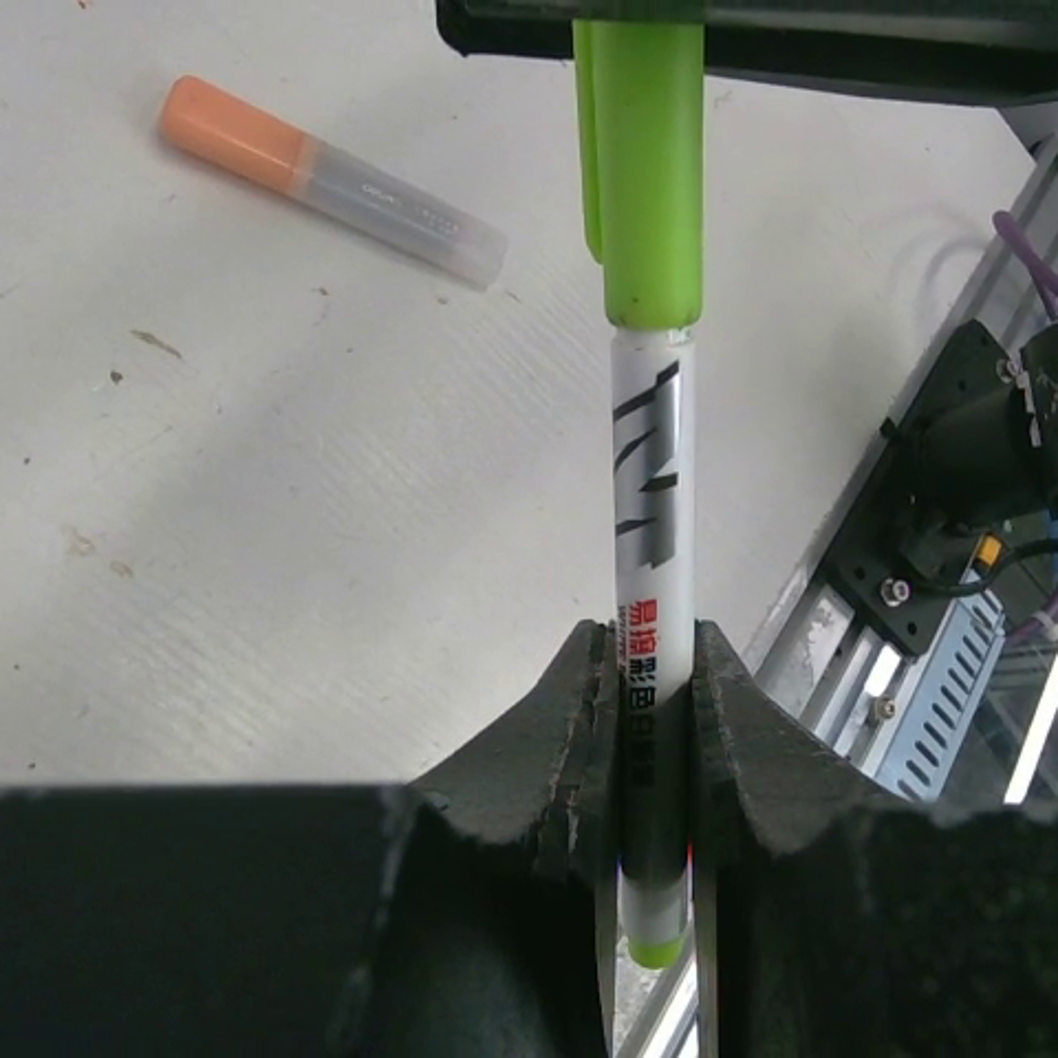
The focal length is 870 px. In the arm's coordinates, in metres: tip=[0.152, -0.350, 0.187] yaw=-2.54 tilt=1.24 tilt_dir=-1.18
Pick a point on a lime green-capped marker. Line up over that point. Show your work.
Lime green-capped marker: pixel (640, 71)
Spot straight below the gripper: (396, 719)
Error right in the picture ≈ -0.043 m (measured in the arm's xy plane; from this camera angle, the point appears right of the landing spot)
Error up in the picture ≈ 0.043 m
Picture right, in the arm's axes = (cos(yaw), sin(yaw)) = (cos(-2.54), sin(-2.54)) = (-0.824, -0.566)
Picture up, in the arm's axes = (-sin(yaw), cos(yaw)) = (0.566, -0.824)
Move = error right × picture right + error up × picture up = -0.043 × (-0.824, -0.566) + 0.043 × (0.566, -0.824) = (0.060, -0.011) m
Target = tip + move = (0.152, -0.350) + (0.060, -0.011) = (0.212, -0.361) m
Distance to move = √(0.060² + (-0.011)²) = 0.061 m
Lined up before the move (within 0.02 m)? 0.061 ≥ 0.02, so no
